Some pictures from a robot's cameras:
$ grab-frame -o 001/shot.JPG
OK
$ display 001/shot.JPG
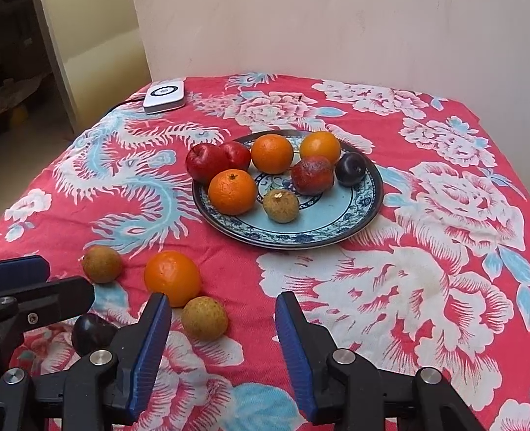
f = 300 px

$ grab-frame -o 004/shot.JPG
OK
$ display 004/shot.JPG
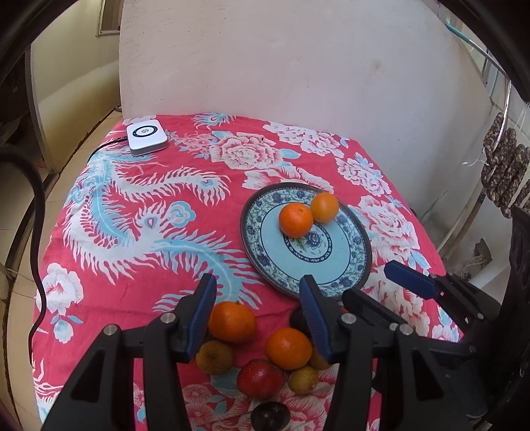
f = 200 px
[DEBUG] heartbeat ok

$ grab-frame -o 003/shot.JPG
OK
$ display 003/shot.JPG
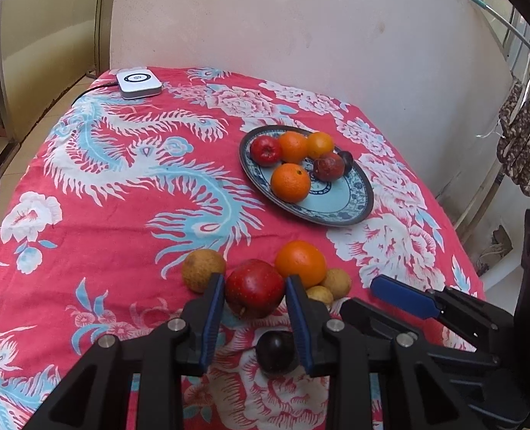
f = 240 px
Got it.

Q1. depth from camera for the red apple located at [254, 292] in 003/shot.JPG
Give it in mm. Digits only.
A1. 109

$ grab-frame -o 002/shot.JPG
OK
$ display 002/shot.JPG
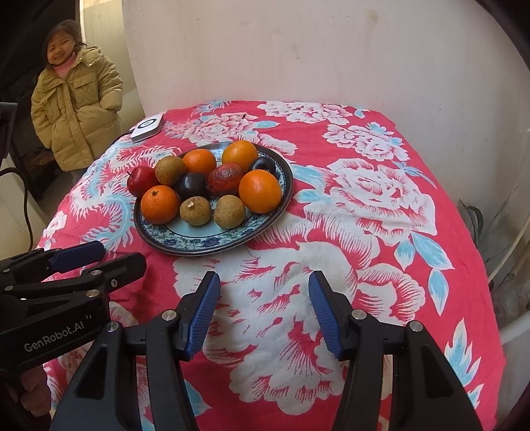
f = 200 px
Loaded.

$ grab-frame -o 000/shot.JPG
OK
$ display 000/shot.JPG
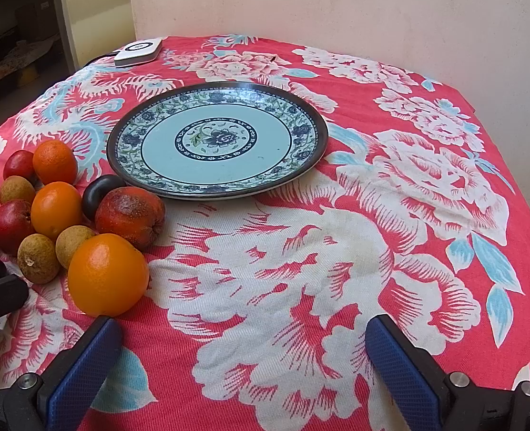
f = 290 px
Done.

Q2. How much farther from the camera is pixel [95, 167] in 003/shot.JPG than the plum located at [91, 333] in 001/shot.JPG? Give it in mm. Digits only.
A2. 39

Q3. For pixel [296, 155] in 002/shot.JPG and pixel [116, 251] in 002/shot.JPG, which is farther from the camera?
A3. pixel [296, 155] in 002/shot.JPG

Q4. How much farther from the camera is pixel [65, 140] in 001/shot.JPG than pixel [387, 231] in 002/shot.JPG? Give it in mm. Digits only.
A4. 1457

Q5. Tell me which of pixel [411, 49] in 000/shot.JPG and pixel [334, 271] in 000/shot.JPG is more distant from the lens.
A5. pixel [411, 49] in 000/shot.JPG

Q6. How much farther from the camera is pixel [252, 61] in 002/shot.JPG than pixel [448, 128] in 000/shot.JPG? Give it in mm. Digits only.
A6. 46

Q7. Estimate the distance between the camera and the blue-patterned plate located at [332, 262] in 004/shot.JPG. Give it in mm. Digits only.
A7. 197

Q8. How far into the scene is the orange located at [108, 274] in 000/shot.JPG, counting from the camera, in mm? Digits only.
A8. 96

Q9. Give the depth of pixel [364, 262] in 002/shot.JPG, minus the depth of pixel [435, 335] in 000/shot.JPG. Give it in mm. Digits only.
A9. 21

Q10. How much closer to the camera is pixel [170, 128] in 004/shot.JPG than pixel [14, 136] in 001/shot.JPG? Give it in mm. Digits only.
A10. 1530

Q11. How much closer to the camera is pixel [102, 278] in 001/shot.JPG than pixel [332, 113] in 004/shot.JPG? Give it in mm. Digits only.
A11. 218

